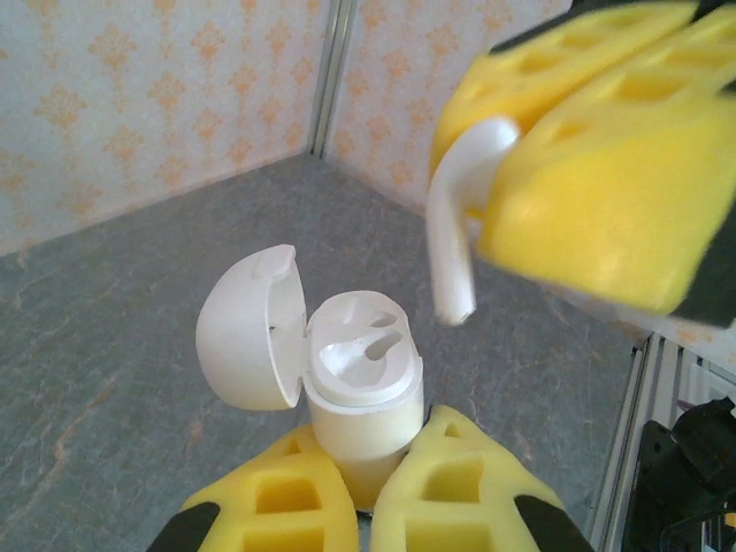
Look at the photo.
Q: From where this photo was taken, how far away is the white earbud at (451, 224) (inches)?
A: 2.7 inches
Q: From where this photo was taken, how far away is the open white charging case at (360, 384) (inches)?
A: 2.9 inches
Q: From where this photo was taken, how far away is point (397, 500) (inches)?
A: 2.4 inches
Q: From where this photo was taken, how far away is point (384, 150) (inches)?
A: 35.5 inches
